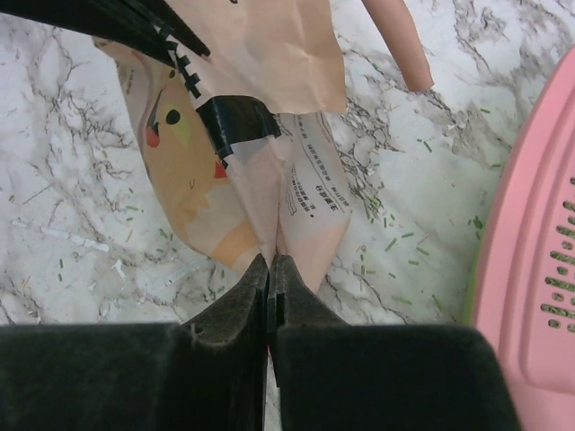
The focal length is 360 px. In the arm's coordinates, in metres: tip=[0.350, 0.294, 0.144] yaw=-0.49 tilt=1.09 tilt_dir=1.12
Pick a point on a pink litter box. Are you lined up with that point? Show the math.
Pink litter box: at (522, 286)
Where the gripper would land, going straight down: (289, 274)
Gap right in the image ≈ 0.120 m
Gap up in the image ≈ -0.012 m
Image right, in the arm's axes = (cos(yaw), sin(yaw)) = (cos(-0.49), sin(-0.49)) = (0.882, -0.471)
Image up, in the arm's axes = (-sin(yaw), cos(yaw)) = (0.471, 0.882)
Move = gap right · image right + gap up · image up = 0.120 · (0.882, -0.471) + (-0.012) · (0.471, 0.882) = (0.100, -0.067) m
New position = tip + move = (0.350, 0.294) + (0.100, -0.067) = (0.450, 0.227) m
Length of the move = √(0.100² + (-0.067)²) = 0.120 m
Lined up (within 0.02 m)? 0.120 ≥ 0.02, so no
